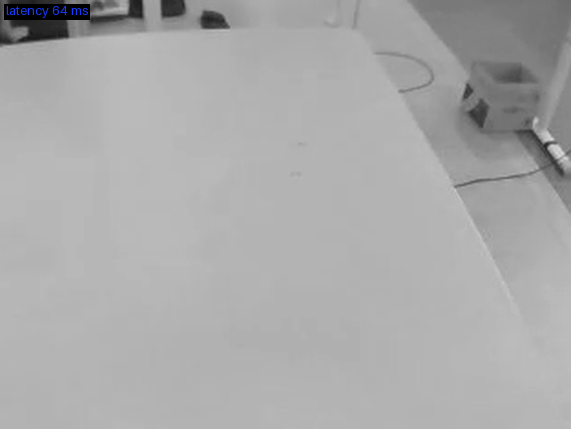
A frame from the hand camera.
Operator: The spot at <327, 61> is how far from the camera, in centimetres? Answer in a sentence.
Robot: Along the camera's viewing axis, the spot at <327, 61> is 99.6 cm out.
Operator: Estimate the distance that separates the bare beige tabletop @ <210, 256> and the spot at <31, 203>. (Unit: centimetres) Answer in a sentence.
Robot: distance from the bare beige tabletop @ <210, 256> to the spot at <31, 203> is roughly 22.0 cm
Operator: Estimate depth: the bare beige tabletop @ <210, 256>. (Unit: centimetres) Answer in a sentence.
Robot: From the lens, the bare beige tabletop @ <210, 256> is about 67.0 cm away.
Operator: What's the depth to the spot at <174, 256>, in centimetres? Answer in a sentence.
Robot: Seen from the camera, the spot at <174, 256> lies at a depth of 66.4 cm.
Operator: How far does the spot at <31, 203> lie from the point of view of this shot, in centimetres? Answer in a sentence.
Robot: In camera coordinates, the spot at <31, 203> has a depth of 70.5 cm.
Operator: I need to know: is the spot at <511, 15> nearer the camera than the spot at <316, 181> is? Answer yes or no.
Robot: No
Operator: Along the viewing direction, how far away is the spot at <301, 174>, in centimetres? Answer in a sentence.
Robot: Seen from the camera, the spot at <301, 174> lies at a depth of 78.2 cm.
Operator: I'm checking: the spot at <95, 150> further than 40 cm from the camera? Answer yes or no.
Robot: Yes
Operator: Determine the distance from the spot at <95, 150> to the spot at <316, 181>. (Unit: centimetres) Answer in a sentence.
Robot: Measured point to point, the spot at <95, 150> and the spot at <316, 181> are 27.2 cm apart.
